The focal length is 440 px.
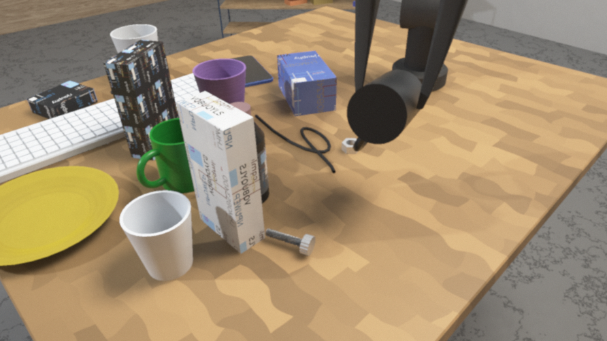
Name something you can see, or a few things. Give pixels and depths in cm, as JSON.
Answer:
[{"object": "cup", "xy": [165, 246], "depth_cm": 45.7}, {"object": "mug", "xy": [167, 159], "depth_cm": 59.0}, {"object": "box", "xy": [141, 92], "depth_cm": 63.5}]

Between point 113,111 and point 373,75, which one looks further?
point 373,75

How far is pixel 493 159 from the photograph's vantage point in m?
0.674

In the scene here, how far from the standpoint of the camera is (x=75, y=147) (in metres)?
0.702

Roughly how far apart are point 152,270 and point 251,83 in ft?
1.662

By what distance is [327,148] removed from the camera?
699 millimetres

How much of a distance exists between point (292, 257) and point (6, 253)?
33.7 centimetres

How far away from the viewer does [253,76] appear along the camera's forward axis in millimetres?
923

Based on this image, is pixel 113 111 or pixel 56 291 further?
pixel 113 111

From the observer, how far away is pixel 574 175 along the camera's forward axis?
63.8cm

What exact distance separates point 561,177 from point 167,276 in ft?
1.808

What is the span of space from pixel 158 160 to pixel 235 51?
536 mm

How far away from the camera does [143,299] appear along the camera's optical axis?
475 millimetres

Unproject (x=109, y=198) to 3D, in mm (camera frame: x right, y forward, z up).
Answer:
(-259, 591, -38)

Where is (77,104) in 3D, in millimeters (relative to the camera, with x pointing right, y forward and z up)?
(-420, 822, 122)

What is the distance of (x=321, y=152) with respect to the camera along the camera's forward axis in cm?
69.4

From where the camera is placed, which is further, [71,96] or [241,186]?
[71,96]

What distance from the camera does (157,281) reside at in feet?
1.625
